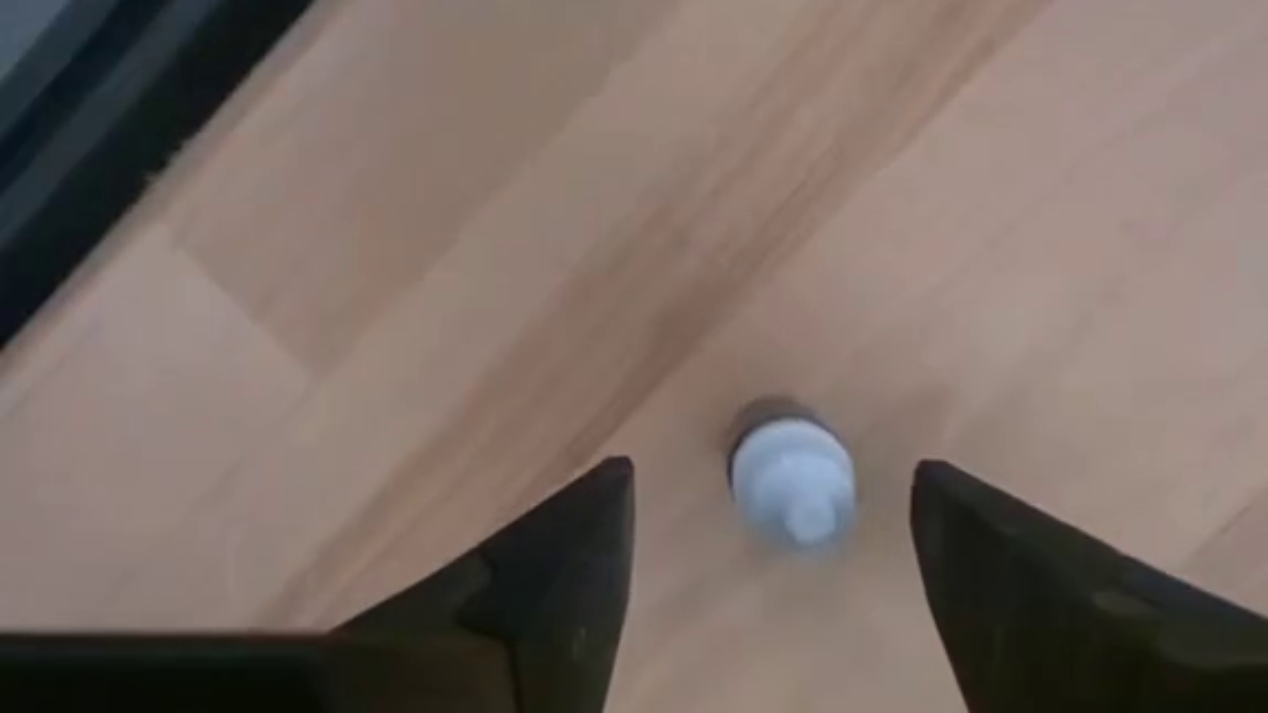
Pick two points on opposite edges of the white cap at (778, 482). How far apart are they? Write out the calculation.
Physical size: about 1.8 cm
Edges: (732, 482), (853, 482)
Apparent size = 853 - 732 = 121 px
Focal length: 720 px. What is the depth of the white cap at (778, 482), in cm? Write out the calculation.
Distance = focal length * physical size / apparent size = 720 * 1.8 / 121 = 10.7 cm
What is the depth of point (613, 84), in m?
0.125
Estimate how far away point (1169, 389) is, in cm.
12.6
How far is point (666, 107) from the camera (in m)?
0.125
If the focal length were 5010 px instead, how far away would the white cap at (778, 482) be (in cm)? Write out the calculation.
Distance = focal length * physical size / apparent size = 5010 * 1.8 / 121 = 74.5 cm
